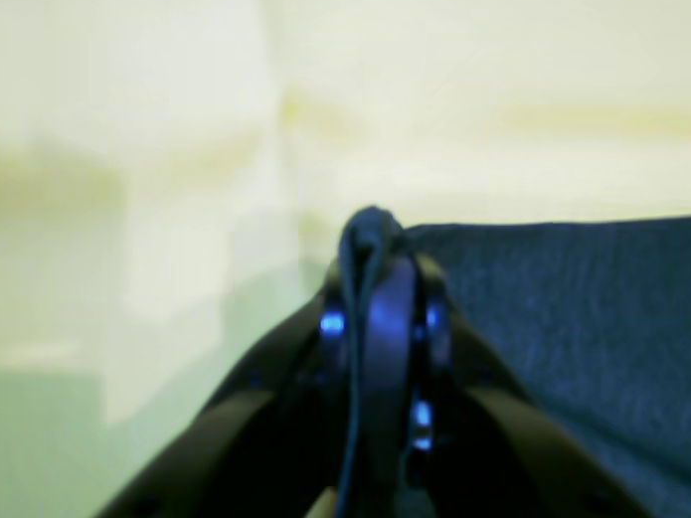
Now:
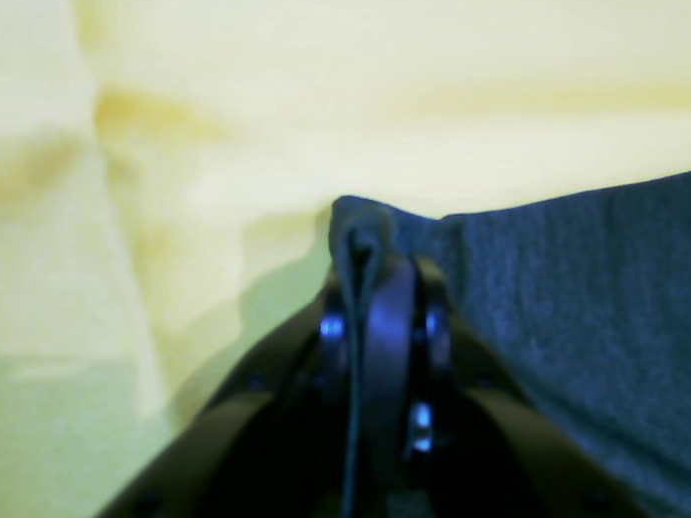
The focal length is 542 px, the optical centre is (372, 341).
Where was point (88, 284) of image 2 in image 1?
[260, 250]
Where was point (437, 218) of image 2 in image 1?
[523, 220]
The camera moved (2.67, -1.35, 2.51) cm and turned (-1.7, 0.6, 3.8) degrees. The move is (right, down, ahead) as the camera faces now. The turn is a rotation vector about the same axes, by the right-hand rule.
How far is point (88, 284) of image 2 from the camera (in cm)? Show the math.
Match in image 1: (260, 250)
Lens distortion: small
Corrected for the turn = (260, 250) rotated by (1.7, -0.6, -3.8) degrees = (247, 241)
Parallax in x = 247 - 88 = 159 px
Pixels from centre = 247 - 372 = -125 px
Depth = (focal length · move right - pixels from centre · move ahead) / parallax = (542 · 2.67 - (-125) · 2.51) / 159 = (1447.14 - (-313.75)) / 159 = 1760.89 / 159 = 11.1 cm
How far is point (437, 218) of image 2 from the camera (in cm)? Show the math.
Match in image 1: (523, 220)
Lens distortion: small
Corrected for the turn = (523, 220) rotated by (1.7, -0.6, -3.8) degrees = (509, 194)
Parallax in x = 509 - 437 = 72 px
Pixels from centre = 509 - 372 = 137 px
Depth = (focal length · move right - pixels from centre · move ahead) / parallax = (542 · 2.67 - 137 · 2.51) / 72 = (1447.14 - 343.87) / 72 = 1103.27 / 72 = 15.3 cm
